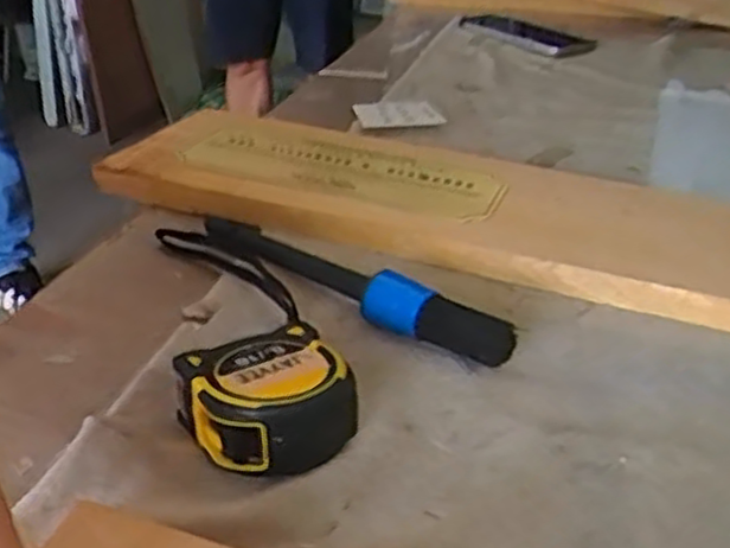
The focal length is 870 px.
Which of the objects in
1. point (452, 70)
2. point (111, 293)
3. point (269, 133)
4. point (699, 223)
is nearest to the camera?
point (111, 293)

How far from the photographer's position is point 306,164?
1.982 ft

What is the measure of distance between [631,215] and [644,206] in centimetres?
1.8

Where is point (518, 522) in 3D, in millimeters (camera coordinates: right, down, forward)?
(59, 96, 340)

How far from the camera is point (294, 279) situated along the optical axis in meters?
0.493

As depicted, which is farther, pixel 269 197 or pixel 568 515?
pixel 269 197

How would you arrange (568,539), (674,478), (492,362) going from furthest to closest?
(492,362) → (674,478) → (568,539)

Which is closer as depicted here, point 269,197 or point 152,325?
point 152,325

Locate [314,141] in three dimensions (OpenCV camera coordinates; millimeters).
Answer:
(-37, -97, 637)

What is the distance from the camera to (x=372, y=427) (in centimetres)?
37.7

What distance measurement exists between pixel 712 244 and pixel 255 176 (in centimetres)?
29.1

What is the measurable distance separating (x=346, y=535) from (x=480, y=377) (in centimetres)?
12.3

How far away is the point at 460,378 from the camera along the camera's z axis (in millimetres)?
420

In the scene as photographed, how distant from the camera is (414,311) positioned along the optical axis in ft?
1.452

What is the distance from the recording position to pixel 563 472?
0.371m

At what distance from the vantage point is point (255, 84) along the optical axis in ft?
7.004

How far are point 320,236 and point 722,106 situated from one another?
440 mm

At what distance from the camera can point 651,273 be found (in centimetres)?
50.0

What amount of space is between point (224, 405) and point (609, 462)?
0.168m

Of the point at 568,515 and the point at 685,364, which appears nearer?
the point at 568,515

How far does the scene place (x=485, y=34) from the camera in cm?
101.6

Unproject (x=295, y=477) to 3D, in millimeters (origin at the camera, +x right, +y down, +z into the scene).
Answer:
(-27, 80, 343)

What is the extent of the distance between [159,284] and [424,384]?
169 millimetres
